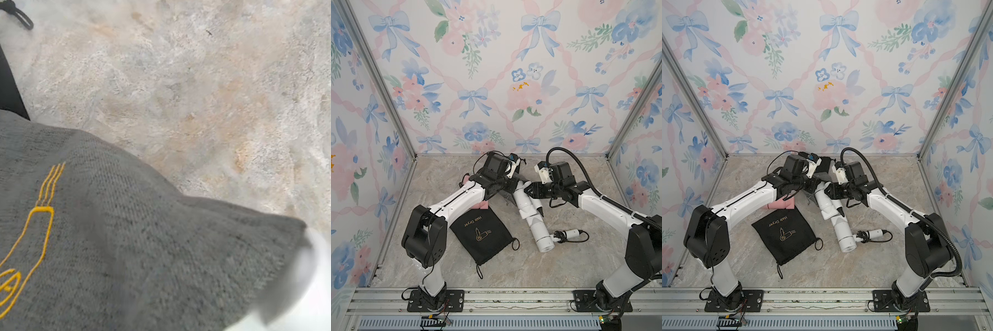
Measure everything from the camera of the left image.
Taking depth into account, the spot at (103,118) and the spot at (146,69) are 2.7 inches apart.
The spot at (237,1) lies at a distance from the spot at (200,18) of about 2.3 inches.
Measured from the camera, the spot at (103,118) is 12.2 inches away.
